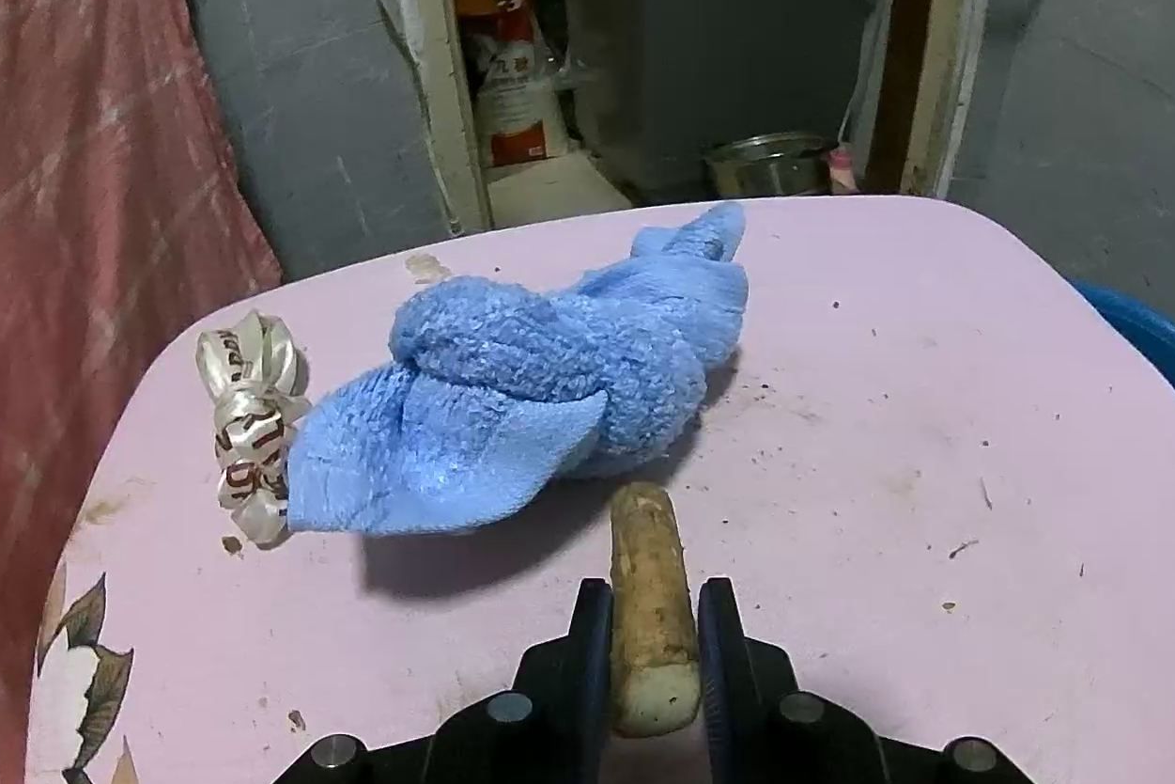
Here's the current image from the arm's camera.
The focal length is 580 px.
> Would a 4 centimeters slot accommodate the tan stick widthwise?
Yes.
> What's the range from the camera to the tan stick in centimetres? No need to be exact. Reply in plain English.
The depth of the tan stick is 11 centimeters.
